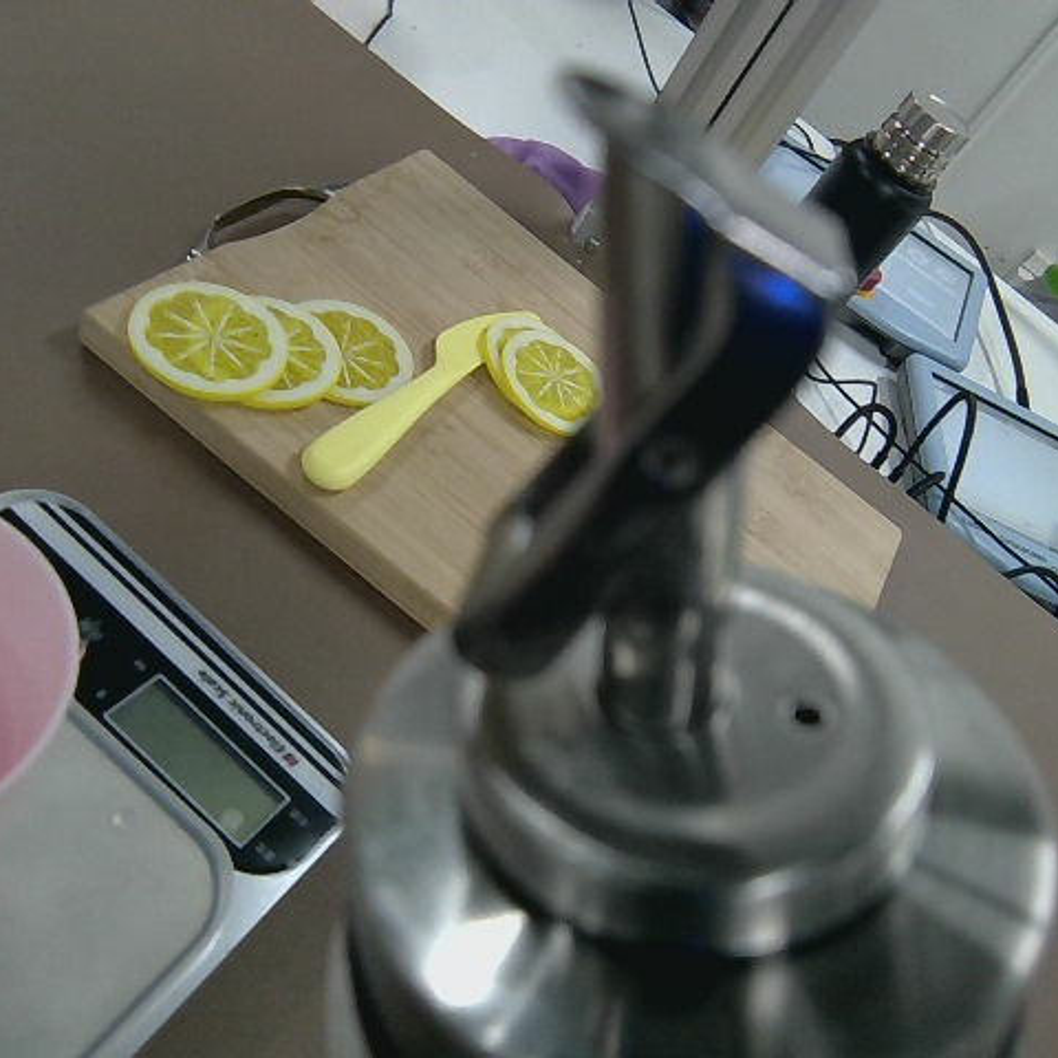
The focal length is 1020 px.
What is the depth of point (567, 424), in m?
0.45
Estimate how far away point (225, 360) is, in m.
0.38
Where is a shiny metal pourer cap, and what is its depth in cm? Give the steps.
Location: (920, 137)
Edges: (895, 112), (947, 163)
Apparent size = sqrt((947 - 895)**2 + (163 - 112)**2) = 73 px
Actual size ~ 4.7 cm
Depth = focal length * actual size / apparent size = 1020 * 4.7 / 73 = 65.7 cm
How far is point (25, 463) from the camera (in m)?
0.35
